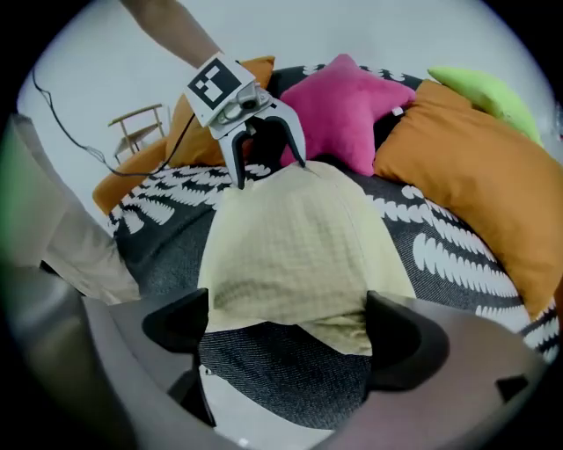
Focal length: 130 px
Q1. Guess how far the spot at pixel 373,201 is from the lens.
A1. 17.8 centimeters.

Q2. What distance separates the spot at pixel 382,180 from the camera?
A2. 21.9 centimeters.

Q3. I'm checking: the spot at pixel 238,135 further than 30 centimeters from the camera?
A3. No.

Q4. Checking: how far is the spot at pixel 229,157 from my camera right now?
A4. 18.4 centimeters.

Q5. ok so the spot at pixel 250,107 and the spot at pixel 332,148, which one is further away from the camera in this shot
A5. The spot at pixel 332,148.

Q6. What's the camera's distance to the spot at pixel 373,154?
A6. 23.0 centimeters.

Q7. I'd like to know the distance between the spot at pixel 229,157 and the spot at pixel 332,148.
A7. 22.1 centimeters.

